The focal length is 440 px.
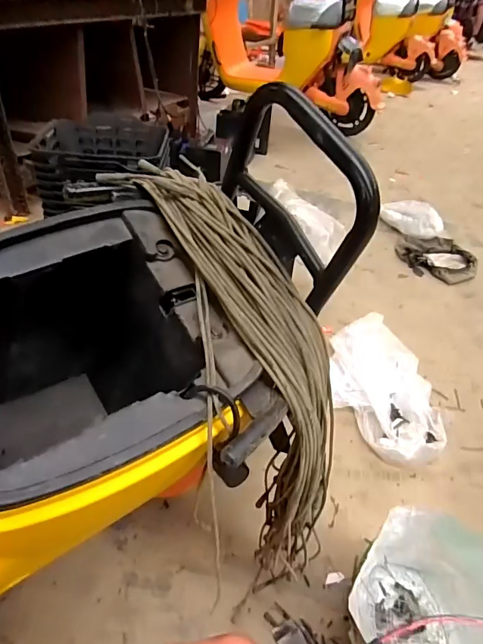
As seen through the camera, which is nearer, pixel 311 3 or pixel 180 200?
pixel 180 200

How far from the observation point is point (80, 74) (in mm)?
1662

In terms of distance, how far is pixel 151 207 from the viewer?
473mm

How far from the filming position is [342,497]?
907 millimetres

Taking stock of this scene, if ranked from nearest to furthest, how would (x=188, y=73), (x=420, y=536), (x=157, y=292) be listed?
(x=157, y=292)
(x=420, y=536)
(x=188, y=73)

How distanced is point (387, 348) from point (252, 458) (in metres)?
0.542

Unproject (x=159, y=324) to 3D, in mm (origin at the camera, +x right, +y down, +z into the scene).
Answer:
(-87, 3, 460)

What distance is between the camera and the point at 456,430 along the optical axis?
1049 mm

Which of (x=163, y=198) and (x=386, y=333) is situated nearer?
(x=163, y=198)

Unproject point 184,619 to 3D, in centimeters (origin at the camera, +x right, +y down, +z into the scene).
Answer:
(-9.5, 49.4, 72.6)

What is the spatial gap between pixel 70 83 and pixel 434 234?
1500mm

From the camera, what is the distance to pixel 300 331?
0.420 meters

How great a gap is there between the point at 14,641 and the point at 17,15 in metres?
1.671

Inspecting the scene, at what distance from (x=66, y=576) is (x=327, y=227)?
96.4 centimetres

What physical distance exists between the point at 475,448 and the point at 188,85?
2.151 meters

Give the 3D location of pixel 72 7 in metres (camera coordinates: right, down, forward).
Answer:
(-0.593, -1.102, 1.529)

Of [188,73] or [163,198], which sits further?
[188,73]

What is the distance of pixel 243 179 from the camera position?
0.459m

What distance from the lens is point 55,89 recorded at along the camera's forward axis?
1600mm

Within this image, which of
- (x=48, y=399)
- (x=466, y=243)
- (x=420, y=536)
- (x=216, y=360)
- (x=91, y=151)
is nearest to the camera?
(x=216, y=360)

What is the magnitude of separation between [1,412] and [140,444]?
29.2cm

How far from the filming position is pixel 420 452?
0.973m

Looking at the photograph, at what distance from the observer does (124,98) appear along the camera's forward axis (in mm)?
2040
